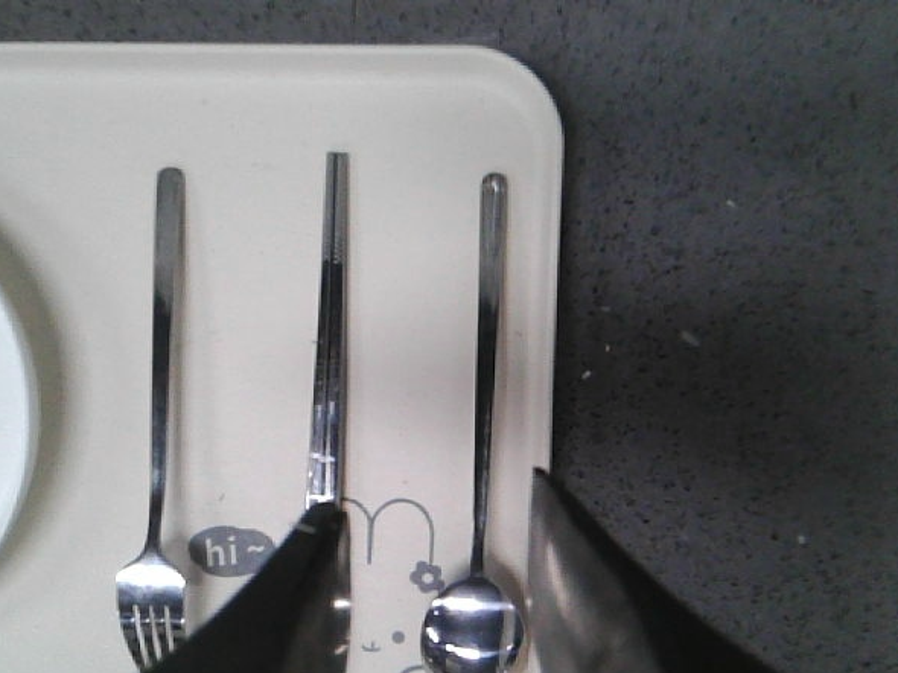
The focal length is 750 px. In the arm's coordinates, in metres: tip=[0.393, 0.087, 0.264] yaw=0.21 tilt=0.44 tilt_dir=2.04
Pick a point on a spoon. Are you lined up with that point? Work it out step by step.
Spoon: at (472, 635)
Spot straight below the gripper: (496, 466)
Offset right in the picture ≈ -0.010 m
Offset up in the picture ≈ -0.057 m
Picture right, in the arm's axes = (cos(yaw), sin(yaw)) = (cos(0.21), sin(0.21)) = (0.978, 0.208)
Picture up, in the arm's axes = (-sin(yaw), cos(yaw)) = (-0.208, 0.978)
Move = offset right * picture right + offset up * picture up = -0.010 * (0.978, 0.208) + (-0.057) * (-0.208, 0.978) = (0.002, -0.058) m
New position = tip + move = (0.393, 0.087) + (0.002, -0.058) = (0.395, 0.029) m
Length of the move = sqrt(0.002^2 + (-0.058)^2) = 0.058 m
Lined up (within 0.02 m)? 0.058 >= 0.02, so no
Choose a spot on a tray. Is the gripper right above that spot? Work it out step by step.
Tray: at (63, 133)
Spot straight below the gripper: (496, 466)
Offset right in the picture ≈ -0.155 m
Offset up in the picture ≈ 0.125 m
Picture right, in the arm's axes = (cos(yaw), sin(yaw)) = (cos(0.21), sin(0.21)) = (0.978, 0.208)
Picture up, in the arm's axes = (-sin(yaw), cos(yaw)) = (-0.208, 0.978)
Move = offset right * picture right + offset up * picture up = -0.155 * (0.978, 0.208) + 0.125 * (-0.208, 0.978) = (-0.178, 0.090) m
New position = tip + move = (0.393, 0.087) + (-0.178, 0.090) = (0.215, 0.177) m
Length of the move = sqrt((-0.178)^2 + 0.090^2) = 0.199 m
Lined up (within 0.02 m)? 0.199 >= 0.02, so no
